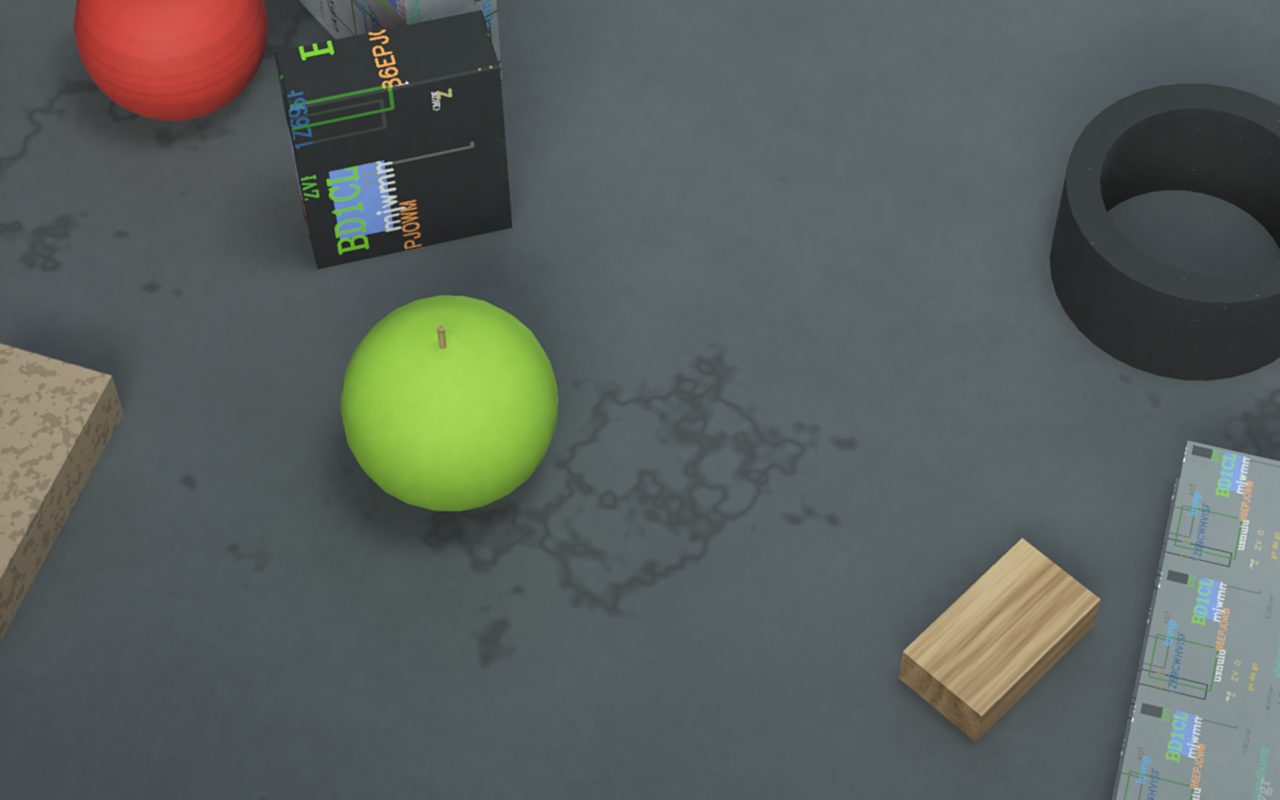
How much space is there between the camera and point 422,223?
977 millimetres

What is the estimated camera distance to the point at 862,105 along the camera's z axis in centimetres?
102.7

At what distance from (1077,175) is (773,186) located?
0.400ft

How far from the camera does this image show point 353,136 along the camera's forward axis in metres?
0.93

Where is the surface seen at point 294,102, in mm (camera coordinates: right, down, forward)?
(-119, -103, 909)

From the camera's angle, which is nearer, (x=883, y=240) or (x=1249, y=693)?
(x=1249, y=693)

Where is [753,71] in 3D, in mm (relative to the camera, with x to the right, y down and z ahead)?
(45, -130, 1037)

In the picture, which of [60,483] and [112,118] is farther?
[112,118]

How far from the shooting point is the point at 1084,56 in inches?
40.96

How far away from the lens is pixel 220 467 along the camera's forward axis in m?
0.94

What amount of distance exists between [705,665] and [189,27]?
12.13 inches

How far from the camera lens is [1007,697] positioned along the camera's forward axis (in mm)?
868

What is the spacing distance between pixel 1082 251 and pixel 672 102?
183 mm

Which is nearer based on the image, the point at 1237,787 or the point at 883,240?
the point at 1237,787

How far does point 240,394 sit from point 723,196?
19.8 centimetres

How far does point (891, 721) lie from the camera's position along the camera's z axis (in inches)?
34.56

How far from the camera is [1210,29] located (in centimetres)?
104.8
